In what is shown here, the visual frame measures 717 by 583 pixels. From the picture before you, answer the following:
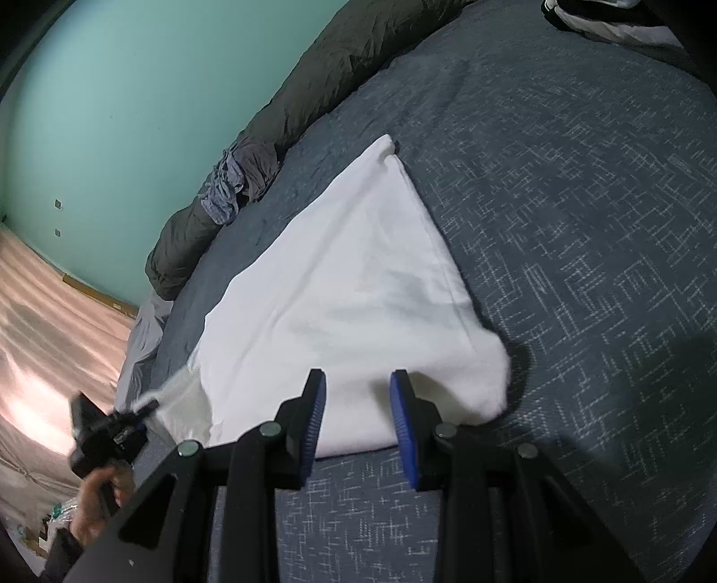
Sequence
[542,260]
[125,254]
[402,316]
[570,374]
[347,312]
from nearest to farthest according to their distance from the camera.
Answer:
[570,374] → [542,260] → [402,316] → [347,312] → [125,254]

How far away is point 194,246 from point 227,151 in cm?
42.7

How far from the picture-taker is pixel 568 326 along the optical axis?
0.348 feet

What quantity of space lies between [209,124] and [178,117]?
16.4 centimetres

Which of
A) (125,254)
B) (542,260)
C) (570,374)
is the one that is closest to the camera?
(570,374)

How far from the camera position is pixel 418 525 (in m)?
0.110

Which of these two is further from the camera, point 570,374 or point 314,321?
point 314,321

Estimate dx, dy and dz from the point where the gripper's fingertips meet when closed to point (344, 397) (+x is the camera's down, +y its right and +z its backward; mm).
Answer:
(22, -12, -44)

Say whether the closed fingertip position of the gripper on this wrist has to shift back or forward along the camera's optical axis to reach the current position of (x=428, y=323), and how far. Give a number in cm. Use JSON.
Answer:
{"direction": "forward", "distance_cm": 2.7}

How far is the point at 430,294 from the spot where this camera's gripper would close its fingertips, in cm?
7.6

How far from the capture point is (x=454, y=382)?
122 mm

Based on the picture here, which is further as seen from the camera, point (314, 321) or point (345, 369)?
point (314, 321)

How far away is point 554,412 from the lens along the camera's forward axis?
0.307 feet

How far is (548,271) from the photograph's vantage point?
12.8cm

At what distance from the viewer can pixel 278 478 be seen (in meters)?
0.067

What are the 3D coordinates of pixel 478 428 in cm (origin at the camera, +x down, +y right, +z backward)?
(5.9, 5.8, -11.9)

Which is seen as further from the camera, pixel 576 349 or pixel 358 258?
pixel 358 258

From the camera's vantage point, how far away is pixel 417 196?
0.787 feet

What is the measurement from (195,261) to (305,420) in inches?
49.05

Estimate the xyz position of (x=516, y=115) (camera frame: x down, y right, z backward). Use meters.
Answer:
(-0.185, 0.151, -0.191)

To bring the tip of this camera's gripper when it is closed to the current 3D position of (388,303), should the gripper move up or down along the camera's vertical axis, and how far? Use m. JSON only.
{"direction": "up", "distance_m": 0.039}

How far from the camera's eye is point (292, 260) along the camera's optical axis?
0.346m

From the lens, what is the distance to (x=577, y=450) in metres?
0.076

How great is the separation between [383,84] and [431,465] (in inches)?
29.69

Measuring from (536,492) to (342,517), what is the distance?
14.0cm

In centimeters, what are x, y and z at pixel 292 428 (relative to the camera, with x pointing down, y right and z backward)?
(3.9, -2.2, -8.2)

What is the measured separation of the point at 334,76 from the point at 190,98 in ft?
2.122
